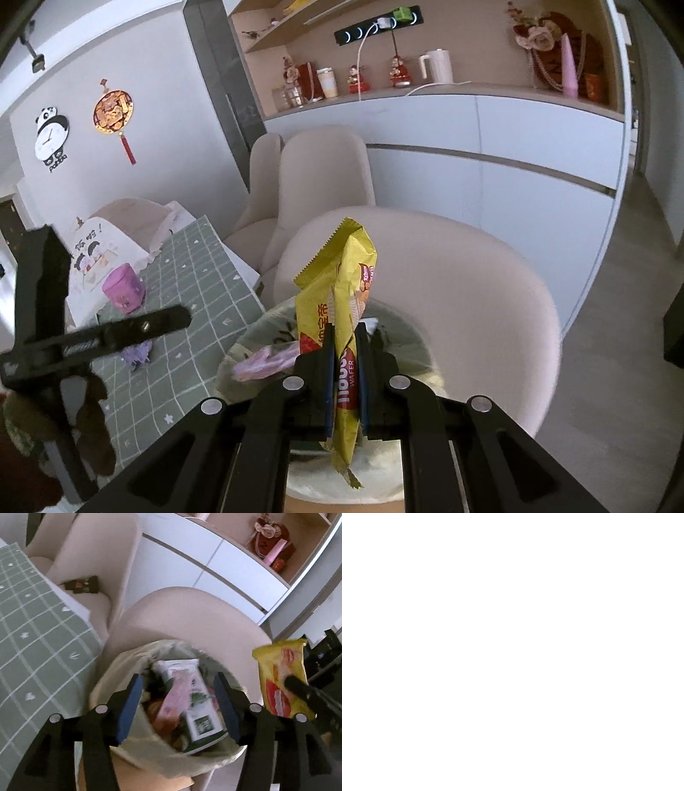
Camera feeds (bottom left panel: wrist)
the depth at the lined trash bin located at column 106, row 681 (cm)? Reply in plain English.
The lined trash bin located at column 106, row 681 appears at a camera distance of 22.9 cm.
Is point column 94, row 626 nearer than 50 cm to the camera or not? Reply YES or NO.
NO
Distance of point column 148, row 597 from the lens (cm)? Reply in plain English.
Point column 148, row 597 appears at a camera distance of 26.8 cm.
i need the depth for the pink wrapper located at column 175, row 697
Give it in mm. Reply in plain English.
In camera coordinates, the pink wrapper located at column 175, row 697 has a depth of 247 mm.
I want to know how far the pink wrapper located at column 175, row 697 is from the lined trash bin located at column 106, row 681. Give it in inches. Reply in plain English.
Measured point to point, the pink wrapper located at column 175, row 697 and the lined trash bin located at column 106, row 681 are 4.2 in apart.
